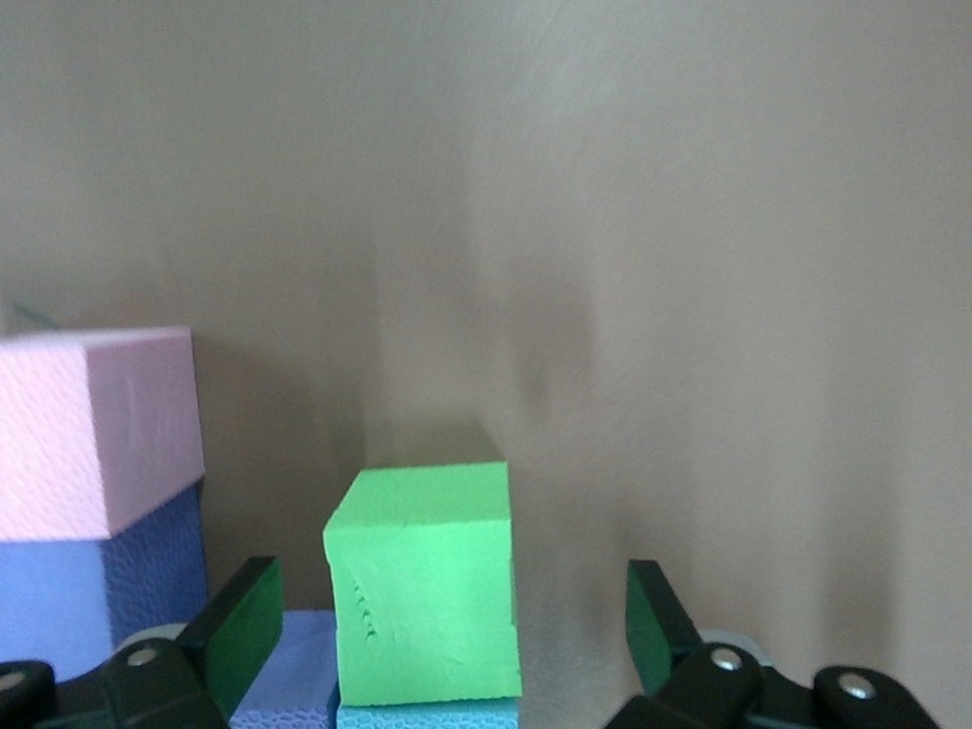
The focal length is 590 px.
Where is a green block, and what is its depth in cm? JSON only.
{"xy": [416, 538], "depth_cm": 17.8}
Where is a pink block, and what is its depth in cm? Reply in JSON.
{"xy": [99, 410], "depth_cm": 17.8}
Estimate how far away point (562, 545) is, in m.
0.244
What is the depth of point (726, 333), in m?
0.232
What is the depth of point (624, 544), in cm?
24.4
